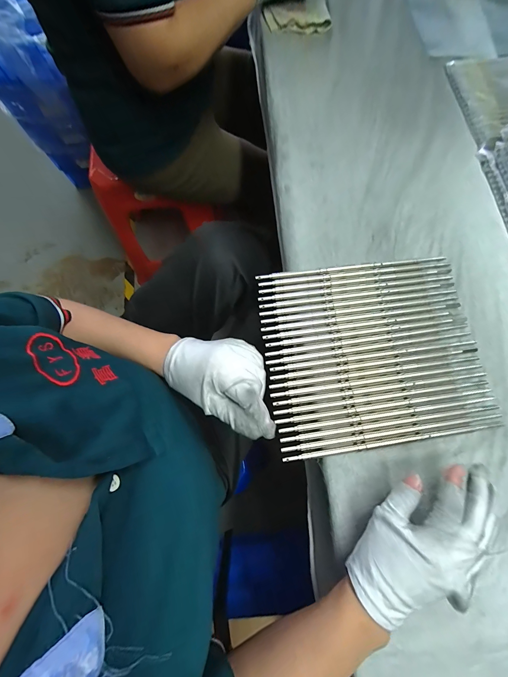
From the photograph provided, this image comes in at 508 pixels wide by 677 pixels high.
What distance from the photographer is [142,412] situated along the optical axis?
0.236 meters

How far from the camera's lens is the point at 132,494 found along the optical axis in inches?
7.83

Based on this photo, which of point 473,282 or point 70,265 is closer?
point 473,282

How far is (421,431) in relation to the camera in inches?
12.45

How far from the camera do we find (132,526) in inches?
7.39

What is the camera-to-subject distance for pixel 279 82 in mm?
437

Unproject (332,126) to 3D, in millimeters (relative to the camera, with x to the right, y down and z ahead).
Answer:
(121, -326, 422)

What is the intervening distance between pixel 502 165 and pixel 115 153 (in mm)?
795

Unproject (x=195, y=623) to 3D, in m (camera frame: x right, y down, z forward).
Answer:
(-0.044, 0.211, 0.204)

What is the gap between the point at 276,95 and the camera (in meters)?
0.433

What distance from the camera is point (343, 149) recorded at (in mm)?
416

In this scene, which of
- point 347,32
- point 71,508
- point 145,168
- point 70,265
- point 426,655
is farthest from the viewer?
point 70,265

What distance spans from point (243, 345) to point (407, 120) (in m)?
0.460

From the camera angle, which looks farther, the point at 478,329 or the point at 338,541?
the point at 478,329

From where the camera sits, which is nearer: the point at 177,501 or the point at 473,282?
the point at 177,501

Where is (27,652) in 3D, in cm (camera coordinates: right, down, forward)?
(-10.0, 13.9, 12.2)

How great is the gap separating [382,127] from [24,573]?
628 millimetres

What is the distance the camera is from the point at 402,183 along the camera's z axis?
0.414 meters

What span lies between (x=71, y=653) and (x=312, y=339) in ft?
0.982

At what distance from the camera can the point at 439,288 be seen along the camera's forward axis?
0.369 meters

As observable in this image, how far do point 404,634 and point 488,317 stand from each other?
14.59 inches

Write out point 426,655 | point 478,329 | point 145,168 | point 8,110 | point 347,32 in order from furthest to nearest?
point 8,110
point 145,168
point 347,32
point 478,329
point 426,655

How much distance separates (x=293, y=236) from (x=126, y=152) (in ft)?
1.860
